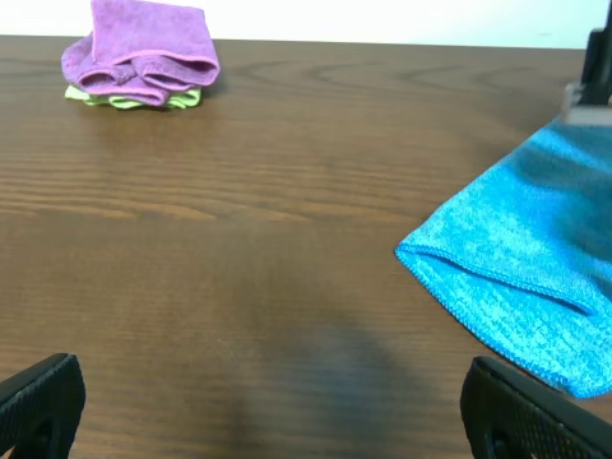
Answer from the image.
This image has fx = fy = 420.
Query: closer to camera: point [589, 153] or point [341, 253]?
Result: point [341, 253]
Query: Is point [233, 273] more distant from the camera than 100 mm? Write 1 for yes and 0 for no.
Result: 1
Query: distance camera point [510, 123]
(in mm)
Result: 449
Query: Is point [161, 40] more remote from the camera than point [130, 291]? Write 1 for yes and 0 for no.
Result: 1
